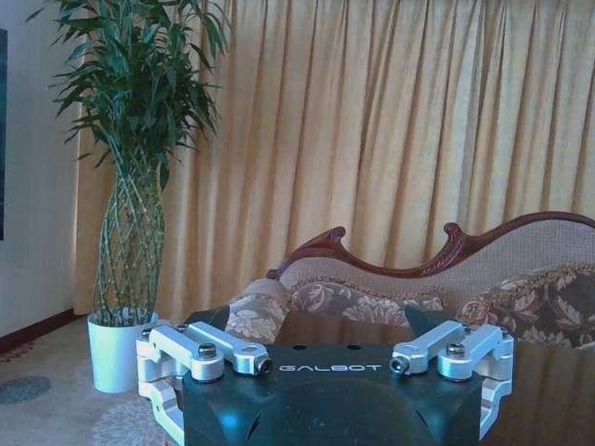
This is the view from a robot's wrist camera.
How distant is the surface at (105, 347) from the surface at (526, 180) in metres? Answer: 2.59
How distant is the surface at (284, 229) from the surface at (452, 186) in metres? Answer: 1.09
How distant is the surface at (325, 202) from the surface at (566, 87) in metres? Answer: 1.64
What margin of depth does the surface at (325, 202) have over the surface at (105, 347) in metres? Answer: 0.67
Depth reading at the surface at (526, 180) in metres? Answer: 2.33
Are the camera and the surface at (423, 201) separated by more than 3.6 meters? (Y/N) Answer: N
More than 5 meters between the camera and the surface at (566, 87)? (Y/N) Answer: N
